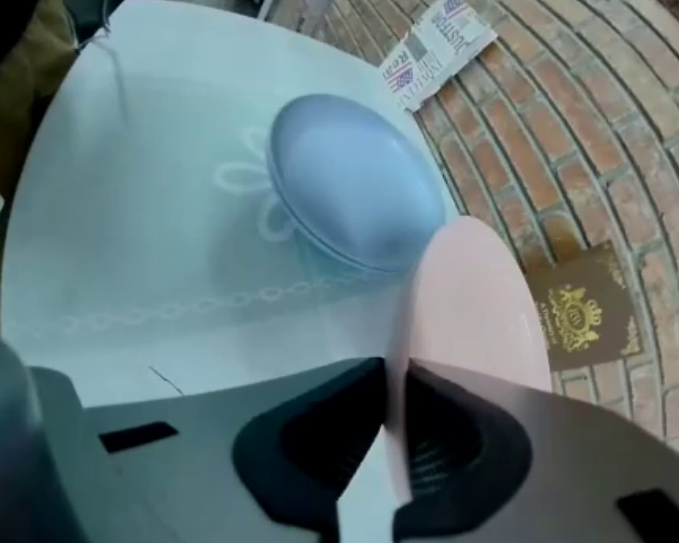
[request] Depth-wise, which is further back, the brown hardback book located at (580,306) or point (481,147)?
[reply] That would be point (481,147).
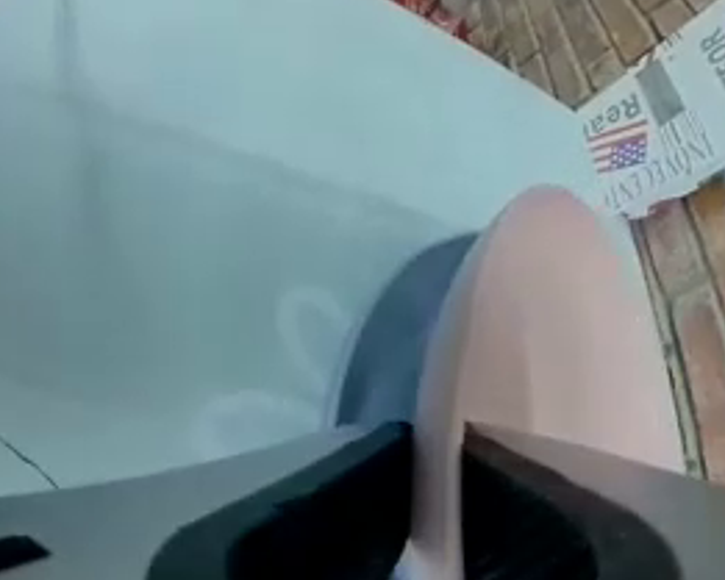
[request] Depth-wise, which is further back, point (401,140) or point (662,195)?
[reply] That would be point (662,195).
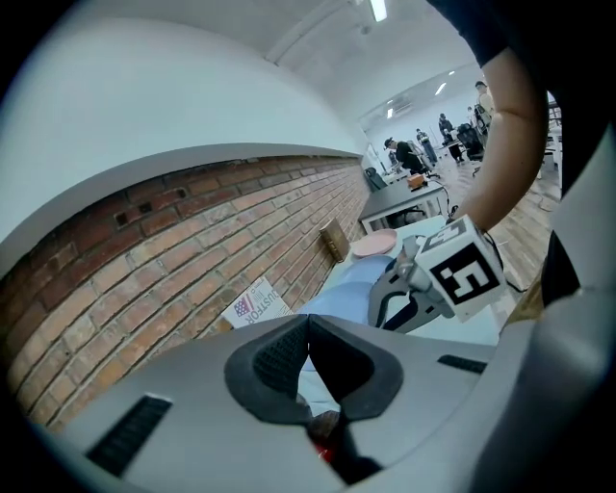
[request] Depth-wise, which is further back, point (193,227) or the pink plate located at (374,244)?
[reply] That would be the pink plate located at (374,244).
